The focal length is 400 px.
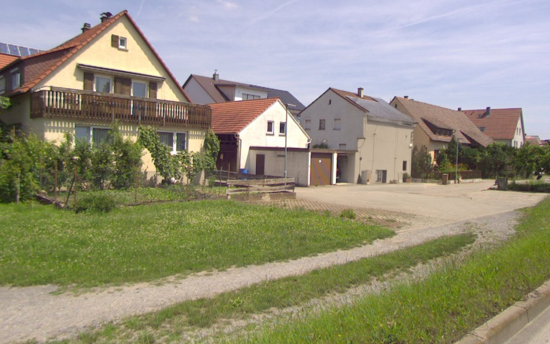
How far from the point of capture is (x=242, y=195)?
16361mm

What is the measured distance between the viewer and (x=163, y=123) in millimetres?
21251

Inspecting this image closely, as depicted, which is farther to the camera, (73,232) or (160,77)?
(160,77)

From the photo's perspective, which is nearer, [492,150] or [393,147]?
[393,147]

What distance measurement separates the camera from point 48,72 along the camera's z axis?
19050 millimetres

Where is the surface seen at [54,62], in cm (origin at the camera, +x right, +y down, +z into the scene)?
(-1168, -557, 2053)

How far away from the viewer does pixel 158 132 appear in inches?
859

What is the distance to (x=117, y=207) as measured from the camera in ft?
39.3

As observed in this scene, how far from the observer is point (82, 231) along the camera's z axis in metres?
8.55

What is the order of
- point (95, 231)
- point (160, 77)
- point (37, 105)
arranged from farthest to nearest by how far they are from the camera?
point (160, 77), point (37, 105), point (95, 231)

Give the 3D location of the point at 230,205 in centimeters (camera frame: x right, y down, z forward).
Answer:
(-152, 109, 1345)

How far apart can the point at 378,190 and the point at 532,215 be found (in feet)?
35.5

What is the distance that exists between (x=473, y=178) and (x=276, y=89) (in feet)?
89.8

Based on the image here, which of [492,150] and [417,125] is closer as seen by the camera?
[492,150]

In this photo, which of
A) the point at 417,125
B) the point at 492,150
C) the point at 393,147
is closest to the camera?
the point at 393,147

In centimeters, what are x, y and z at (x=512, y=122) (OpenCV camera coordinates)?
(4556, -922, 7871)

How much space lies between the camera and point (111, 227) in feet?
29.9

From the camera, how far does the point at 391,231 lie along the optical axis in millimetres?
10422

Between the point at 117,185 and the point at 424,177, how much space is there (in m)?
28.7

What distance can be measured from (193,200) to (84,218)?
4601mm

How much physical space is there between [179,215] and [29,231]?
10.6ft

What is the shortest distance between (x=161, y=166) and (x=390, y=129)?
3244 centimetres

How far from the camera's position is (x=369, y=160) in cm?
4339
